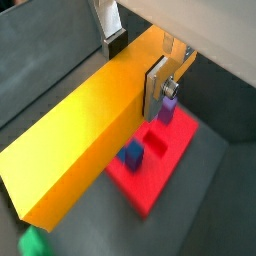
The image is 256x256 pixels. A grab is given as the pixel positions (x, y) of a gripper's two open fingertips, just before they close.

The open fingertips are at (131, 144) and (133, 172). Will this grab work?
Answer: No

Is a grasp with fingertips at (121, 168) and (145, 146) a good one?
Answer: No

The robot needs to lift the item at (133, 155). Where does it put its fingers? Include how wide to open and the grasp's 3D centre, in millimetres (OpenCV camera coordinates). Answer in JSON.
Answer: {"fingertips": [[122, 143], [147, 172]], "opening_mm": 77, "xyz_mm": [21, 50, 352]}

